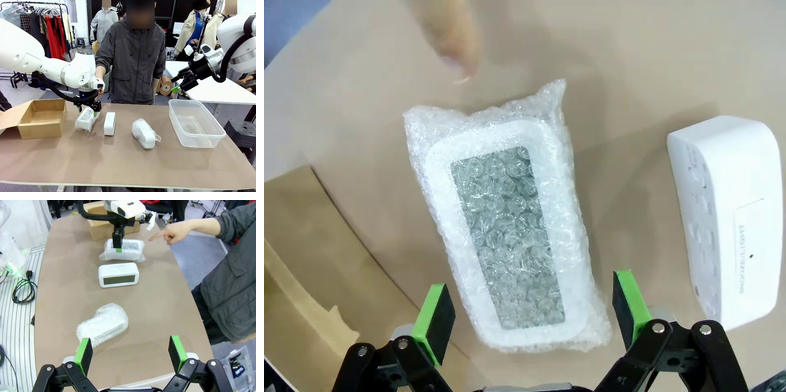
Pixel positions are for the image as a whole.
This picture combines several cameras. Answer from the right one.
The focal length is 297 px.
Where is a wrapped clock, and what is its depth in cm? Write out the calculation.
Position in the image: (509, 246)
Edges: (443, 239), (579, 214)
Span in pixels = sqrt((579 - 443)^2 + (239 - 214)^2) = 138 px
Actual span: about 7.4 cm
Distance = focal length * actual span / span in pixels = 297 * 7.4 / 138 = 15.9 cm
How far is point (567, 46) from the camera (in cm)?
17.0
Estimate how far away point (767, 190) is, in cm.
11.7
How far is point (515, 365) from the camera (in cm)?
26.3
